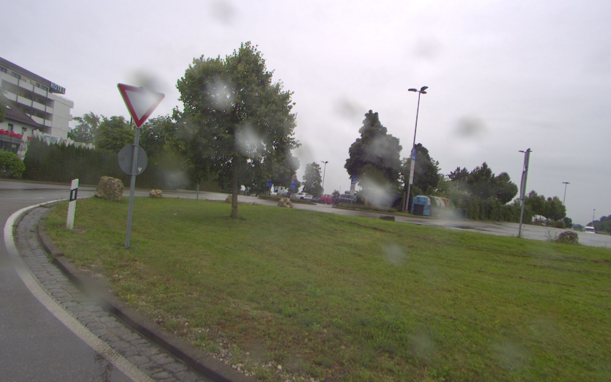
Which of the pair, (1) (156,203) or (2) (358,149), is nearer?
(1) (156,203)

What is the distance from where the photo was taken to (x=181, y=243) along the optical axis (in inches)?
324

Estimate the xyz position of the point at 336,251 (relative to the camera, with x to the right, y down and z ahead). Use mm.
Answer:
(733, 1384, 8616)

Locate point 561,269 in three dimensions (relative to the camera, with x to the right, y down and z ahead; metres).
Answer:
(5.87, 1.73, 8.13)

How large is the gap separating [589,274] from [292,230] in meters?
7.38

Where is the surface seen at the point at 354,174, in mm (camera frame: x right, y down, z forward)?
(4090, -1307, 29901)

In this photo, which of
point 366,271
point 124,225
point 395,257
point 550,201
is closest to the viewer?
point 366,271

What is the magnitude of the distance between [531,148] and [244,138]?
9.05 m

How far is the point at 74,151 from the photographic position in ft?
94.8

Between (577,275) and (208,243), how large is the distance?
8208 millimetres

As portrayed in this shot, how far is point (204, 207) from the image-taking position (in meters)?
16.1

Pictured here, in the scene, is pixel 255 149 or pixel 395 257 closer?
pixel 395 257

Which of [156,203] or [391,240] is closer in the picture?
[391,240]

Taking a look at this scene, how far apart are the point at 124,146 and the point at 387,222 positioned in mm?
31943

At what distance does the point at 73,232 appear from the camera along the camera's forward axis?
7693 mm

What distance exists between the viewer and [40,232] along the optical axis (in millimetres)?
7381

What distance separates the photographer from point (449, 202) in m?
32.3

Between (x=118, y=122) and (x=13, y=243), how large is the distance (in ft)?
114

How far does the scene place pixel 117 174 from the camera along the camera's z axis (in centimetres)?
3326

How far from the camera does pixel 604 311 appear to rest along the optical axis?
5.68 metres

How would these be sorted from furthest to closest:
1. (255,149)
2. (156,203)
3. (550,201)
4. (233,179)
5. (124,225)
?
(550,201) → (156,203) → (233,179) → (255,149) → (124,225)

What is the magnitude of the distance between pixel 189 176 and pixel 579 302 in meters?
10.7

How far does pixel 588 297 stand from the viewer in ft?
20.8
